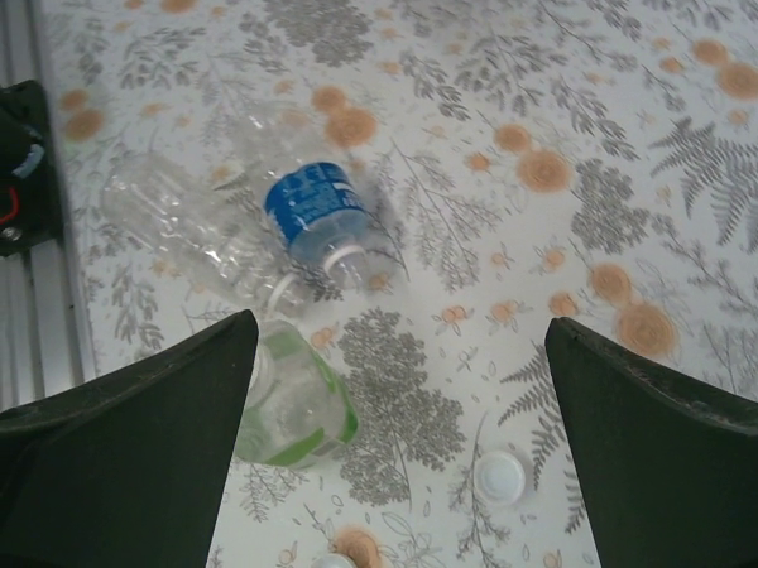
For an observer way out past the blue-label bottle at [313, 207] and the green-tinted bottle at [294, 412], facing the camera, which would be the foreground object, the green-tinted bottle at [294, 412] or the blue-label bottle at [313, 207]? The blue-label bottle
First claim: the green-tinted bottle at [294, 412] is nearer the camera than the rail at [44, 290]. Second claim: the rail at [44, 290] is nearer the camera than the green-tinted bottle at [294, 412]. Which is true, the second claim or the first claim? The first claim
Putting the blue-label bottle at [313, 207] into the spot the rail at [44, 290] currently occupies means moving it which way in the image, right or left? Left
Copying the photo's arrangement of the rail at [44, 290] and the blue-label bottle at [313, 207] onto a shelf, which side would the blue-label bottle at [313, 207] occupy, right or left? Right
